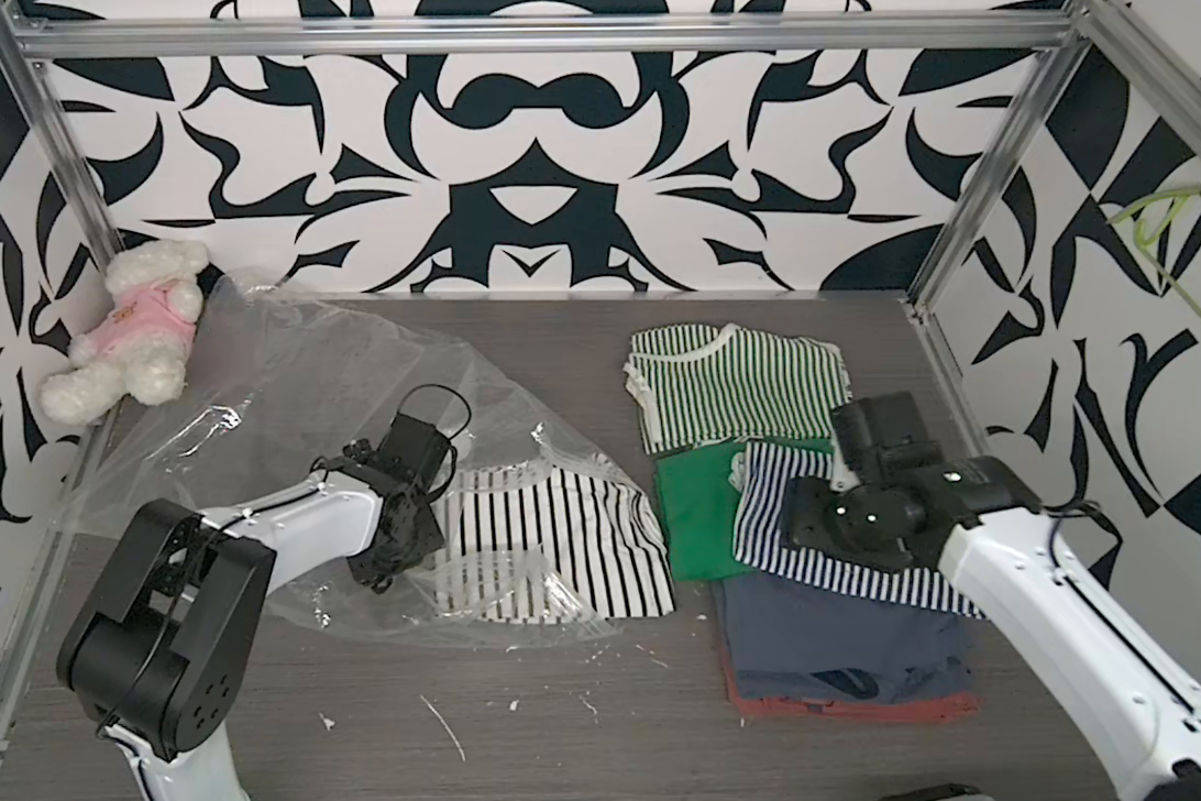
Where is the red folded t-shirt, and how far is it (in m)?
(952, 709), 0.830 m
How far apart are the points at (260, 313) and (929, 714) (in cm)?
92.4
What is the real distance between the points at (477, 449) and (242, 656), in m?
0.547
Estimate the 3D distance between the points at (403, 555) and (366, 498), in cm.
19.7
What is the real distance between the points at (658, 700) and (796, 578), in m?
0.193
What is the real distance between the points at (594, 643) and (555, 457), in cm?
20.4
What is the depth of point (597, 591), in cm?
93.1
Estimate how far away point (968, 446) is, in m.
1.095
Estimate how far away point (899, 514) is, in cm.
58.6
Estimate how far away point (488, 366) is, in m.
1.074
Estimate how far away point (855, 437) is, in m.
0.665
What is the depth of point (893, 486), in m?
0.604
